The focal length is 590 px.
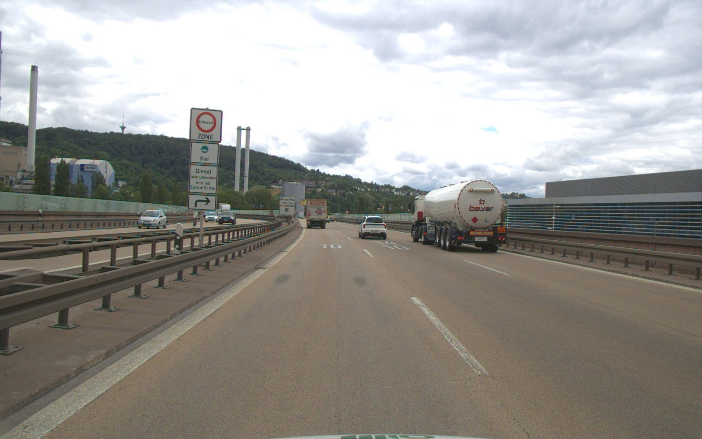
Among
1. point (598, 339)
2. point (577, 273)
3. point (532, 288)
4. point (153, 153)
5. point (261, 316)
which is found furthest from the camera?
point (577, 273)

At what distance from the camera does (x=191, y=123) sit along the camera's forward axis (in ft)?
51.9

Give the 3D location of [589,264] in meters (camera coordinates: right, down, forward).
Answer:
(8.56, 1.69, 21.66)

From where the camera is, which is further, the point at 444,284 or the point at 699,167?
the point at 699,167

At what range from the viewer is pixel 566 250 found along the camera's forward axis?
25508mm

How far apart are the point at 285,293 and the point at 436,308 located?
3.39 m

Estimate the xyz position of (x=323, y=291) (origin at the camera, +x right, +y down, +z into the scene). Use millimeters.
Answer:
(-724, 1545, 12681)

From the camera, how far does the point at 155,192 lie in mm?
15527

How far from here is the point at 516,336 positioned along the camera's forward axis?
8.10m

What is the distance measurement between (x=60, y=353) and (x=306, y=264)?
13825mm

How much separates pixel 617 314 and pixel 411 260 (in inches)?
496

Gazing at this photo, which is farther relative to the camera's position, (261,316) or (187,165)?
(187,165)

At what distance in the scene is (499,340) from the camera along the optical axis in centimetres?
769

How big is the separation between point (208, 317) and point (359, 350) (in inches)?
123

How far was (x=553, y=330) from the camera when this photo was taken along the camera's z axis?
28.0ft

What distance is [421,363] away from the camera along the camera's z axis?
6439mm

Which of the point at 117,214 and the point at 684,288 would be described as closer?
the point at 684,288

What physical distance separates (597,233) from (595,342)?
707 inches

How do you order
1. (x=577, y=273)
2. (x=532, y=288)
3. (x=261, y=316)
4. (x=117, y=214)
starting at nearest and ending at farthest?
(x=261, y=316) → (x=532, y=288) → (x=577, y=273) → (x=117, y=214)

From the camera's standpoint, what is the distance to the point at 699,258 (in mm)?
15646

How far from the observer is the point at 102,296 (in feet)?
24.3

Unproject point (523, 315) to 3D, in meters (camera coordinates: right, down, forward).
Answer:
(2.80, 1.58, 9.90)

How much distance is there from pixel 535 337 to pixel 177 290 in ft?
22.2
